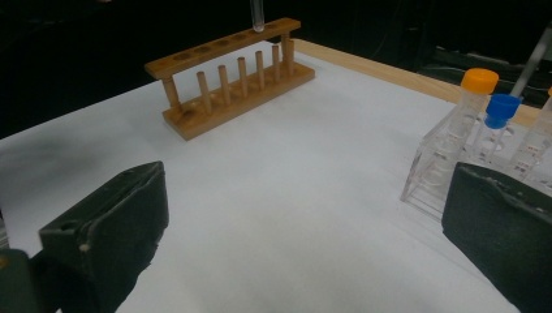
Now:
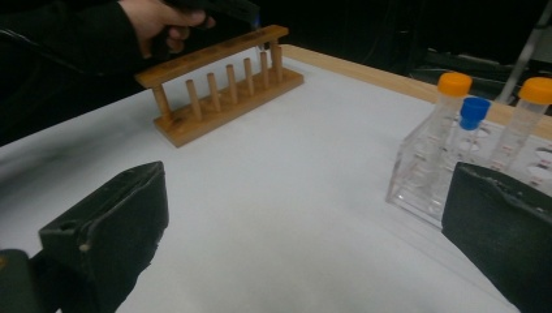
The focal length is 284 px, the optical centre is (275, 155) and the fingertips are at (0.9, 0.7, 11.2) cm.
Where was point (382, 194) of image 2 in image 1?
[397, 193]
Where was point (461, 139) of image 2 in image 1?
[484, 138]
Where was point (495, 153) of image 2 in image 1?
[519, 153]
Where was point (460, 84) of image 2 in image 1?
[486, 80]
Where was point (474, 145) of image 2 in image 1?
[498, 144]
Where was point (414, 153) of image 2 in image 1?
[434, 151]
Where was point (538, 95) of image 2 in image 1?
out of view
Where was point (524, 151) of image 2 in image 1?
[548, 152]
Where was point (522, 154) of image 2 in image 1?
[547, 155]
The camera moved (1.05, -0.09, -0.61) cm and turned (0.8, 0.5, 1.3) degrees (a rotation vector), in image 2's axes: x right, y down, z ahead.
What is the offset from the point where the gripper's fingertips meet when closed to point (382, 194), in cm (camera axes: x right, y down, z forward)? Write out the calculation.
In image 1: (397, 193)
Lens distortion: small
Corrected for the turn = (397, 193) rotated by (-0.8, -0.5, -1.3) degrees = (395, 194)
Shift in x = 395 − 382 = 13 px
Pixels from centre = 395 − 275 = 120 px
Depth = (focal length × move right − pixels from centre × move ahead) / shift = (284 × 1.05 − 120 × (-0.61)) / 13 = (298.2 − (-73.2)) / 13 = 371.4 / 13 = 28.6 cm
Right of the camera = (x − centre x) × depth / focal length = (382 − 275) × 28.6 / 284 = 10.8 cm
Down from the camera = (y − centre y) × depth / focal length = (194 − 155) × 28.6 / 284 = 3.9 cm
Offset = (right, down, depth) − fingertips = (10.8, 3.9, 28.6) − (0.9, 0.7, 11.2) = (9.9, 3.2, 17.4) cm
If I closed now, would that point be between the fingertips? no
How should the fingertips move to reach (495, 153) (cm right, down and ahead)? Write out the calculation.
In image 1: (519, 153)
Lens distortion: small
Corrected for the turn = (519, 153) rotated by (-0.8, -0.5, -1.3) degrees = (515, 151)
Shift in x = 515 − 495 = 20 px
Pixels from centre = 515 − 275 = 240 px
Depth = (focal length × move right − pixels from centre × move ahead) / shift = (284 × 1.05 − 240 × (-0.61)) / 20 = (298.2 − (-146.4)) / 20 = 444.6 / 20 = 22.2 cm
Right of the camera ≈ 17.4 cm
Down from the camera ≈ -0.2 cm
Offset = (right, down, depth) − fingertips = (17.4, -0.2, 22.2) − (0.9, 0.7, 11.2) = (16.5, -0.9, 11.0) cm
If I closed now, would that point be between the fingertips? no
